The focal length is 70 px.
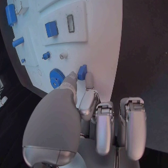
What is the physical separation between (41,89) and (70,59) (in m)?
0.241

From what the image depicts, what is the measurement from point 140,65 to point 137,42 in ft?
0.094

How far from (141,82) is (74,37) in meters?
0.129

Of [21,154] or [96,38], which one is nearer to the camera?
[96,38]

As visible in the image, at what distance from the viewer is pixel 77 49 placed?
13.2cm

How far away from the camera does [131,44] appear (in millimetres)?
90

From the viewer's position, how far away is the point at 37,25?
13.5 centimetres

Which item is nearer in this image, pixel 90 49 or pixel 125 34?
pixel 125 34

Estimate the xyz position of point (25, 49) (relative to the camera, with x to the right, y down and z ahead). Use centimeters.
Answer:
(-19.0, -9.8, 18.6)

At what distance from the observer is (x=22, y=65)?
0.291 metres

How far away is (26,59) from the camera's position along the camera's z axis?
0.212 m

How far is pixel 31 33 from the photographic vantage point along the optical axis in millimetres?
156

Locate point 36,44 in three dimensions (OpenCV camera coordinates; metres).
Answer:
(-0.129, -0.094, 0.169)

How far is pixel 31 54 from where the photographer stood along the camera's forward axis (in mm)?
187

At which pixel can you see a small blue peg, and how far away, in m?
(82, 71), 0.132 m

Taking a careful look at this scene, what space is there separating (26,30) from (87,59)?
0.622ft

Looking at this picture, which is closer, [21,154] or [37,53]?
[37,53]

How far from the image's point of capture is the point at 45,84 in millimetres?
261
